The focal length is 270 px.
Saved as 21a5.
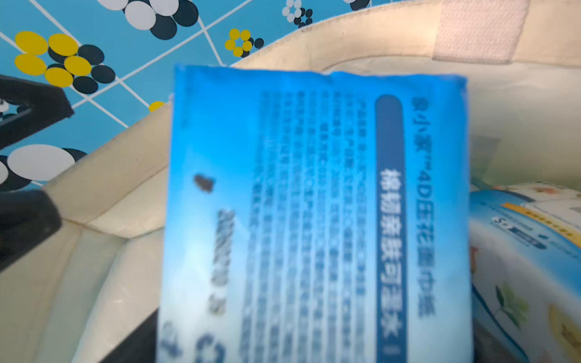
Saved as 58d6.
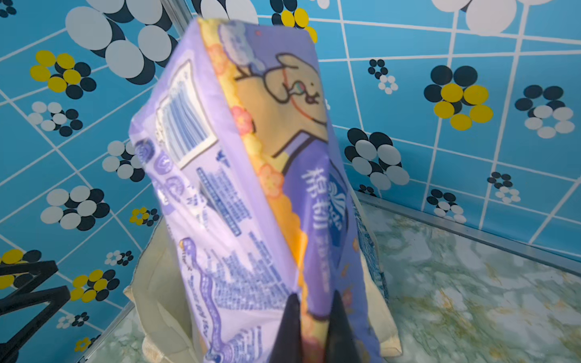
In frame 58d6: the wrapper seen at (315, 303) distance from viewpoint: 0.078 metres.
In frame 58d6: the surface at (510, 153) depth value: 0.433 metres.
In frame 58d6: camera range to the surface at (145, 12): 0.623 metres.
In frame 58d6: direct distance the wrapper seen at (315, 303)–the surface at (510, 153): 0.512 metres.
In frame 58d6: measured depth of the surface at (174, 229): 0.119 metres.
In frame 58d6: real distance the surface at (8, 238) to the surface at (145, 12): 0.532 metres.
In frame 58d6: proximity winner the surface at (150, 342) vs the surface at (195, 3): The surface at (150, 342).
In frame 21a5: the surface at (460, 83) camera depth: 0.068 metres.
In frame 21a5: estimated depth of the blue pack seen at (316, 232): 0.066 metres.
